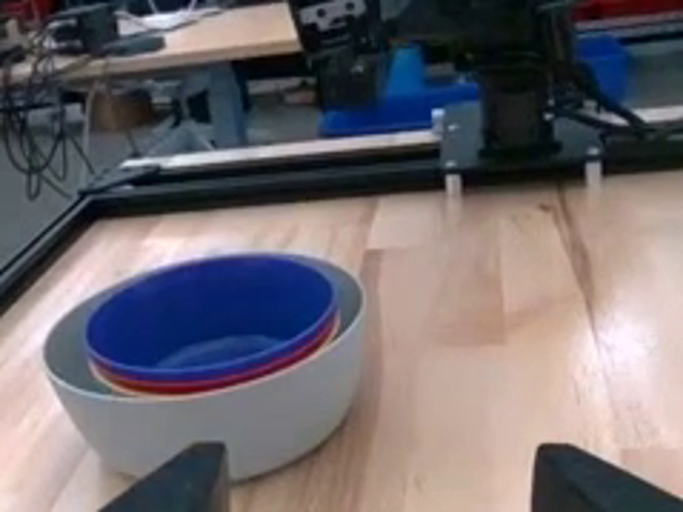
[request] Which sits further from the lens, point (27, 447) or point (304, 121)?
[reply] point (304, 121)
[request] How far does point (387, 121) lie from the point of view of this shot? Answer in millimetres.
[reply] 2289mm
[request] What's the z-distance of point (670, 215) from the camera? Answer in millimetres.
[reply] 644mm
[request] Which of the two, point (255, 184) or point (467, 404), is further from the camera?
[reply] point (255, 184)
[request] Give the depth of point (298, 161) relative to the camera. Answer in millimetres.
[reply] 819mm
[request] If you stretched a string from point (298, 161) straight to point (387, 121), how long would it be? Answer in millimetres.
[reply] 1497mm
[request] Work out how far point (304, 121) is from point (670, 215). Answer in millimetres.
[reply] 2796mm
